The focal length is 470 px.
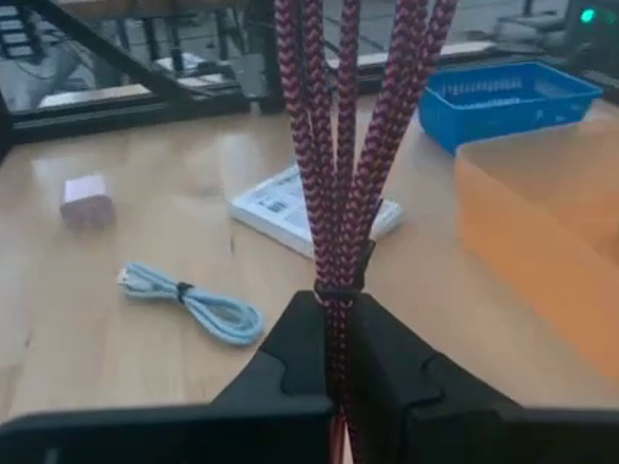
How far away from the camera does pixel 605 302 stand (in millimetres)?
236

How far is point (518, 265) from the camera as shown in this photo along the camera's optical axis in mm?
297

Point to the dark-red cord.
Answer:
(344, 142)

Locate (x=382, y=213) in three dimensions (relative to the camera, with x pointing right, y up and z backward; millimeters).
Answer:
(56, 14, -368)

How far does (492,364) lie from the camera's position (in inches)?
10.22

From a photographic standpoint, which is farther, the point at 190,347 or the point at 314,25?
the point at 190,347

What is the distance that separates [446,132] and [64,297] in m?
0.365

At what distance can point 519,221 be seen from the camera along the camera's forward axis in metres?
0.285

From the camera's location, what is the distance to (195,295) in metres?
0.297

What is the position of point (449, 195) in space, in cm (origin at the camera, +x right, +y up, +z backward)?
(12.0, 3.1, -41.0)

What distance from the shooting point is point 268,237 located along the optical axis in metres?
0.370

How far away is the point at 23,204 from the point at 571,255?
17.58 inches

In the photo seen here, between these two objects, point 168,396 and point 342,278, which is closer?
point 342,278

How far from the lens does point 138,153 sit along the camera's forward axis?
0.516 m

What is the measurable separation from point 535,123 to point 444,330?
27.0cm

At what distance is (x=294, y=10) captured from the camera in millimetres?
85

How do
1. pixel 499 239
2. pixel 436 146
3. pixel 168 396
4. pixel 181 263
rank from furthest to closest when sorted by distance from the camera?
pixel 436 146 > pixel 181 263 > pixel 499 239 > pixel 168 396

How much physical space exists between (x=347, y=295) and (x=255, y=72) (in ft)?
1.901
